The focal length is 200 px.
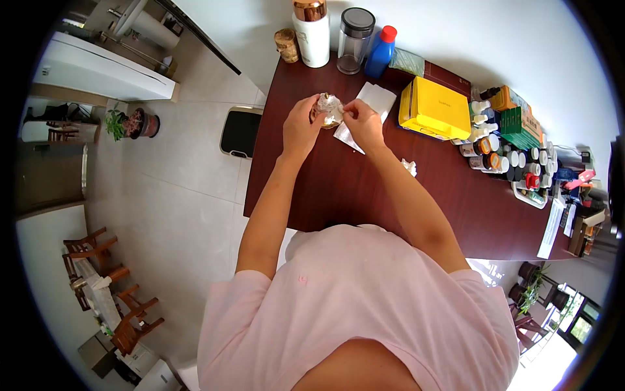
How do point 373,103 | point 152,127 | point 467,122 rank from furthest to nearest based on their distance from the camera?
1. point 152,127
2. point 373,103
3. point 467,122

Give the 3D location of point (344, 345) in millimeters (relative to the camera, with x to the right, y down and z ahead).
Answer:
(22, 138, 133)

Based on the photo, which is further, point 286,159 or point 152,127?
point 152,127

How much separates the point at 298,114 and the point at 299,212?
9.54 inches

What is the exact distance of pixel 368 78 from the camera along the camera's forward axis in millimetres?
461

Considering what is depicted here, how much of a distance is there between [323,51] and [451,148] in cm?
42.6

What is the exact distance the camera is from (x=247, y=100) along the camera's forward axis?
1211 millimetres

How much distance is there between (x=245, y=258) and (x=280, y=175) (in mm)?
156

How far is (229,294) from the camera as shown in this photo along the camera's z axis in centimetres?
23.4

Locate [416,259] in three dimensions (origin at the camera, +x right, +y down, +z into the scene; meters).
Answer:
(0.135, 0.101, 0.244)

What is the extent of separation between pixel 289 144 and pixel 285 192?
0.294ft

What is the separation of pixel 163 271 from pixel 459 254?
2.15m

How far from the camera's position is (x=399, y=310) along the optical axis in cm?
17.0

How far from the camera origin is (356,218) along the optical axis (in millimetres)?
495

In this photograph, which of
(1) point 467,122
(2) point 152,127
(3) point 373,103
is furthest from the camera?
(2) point 152,127

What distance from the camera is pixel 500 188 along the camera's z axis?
47.9 centimetres

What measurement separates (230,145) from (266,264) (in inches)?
28.05

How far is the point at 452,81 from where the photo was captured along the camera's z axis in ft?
1.28

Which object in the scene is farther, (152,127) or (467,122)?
(152,127)

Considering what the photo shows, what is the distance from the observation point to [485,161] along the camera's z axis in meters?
0.39

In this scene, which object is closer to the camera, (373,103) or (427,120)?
(427,120)

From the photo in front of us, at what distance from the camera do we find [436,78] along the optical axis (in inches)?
15.38

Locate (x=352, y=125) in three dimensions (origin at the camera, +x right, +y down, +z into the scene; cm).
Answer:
(6.4, -11.8, 37.1)
